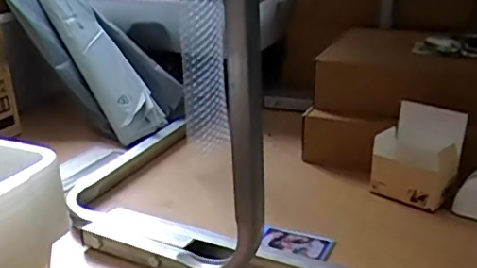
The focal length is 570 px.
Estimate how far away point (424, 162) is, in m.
0.780
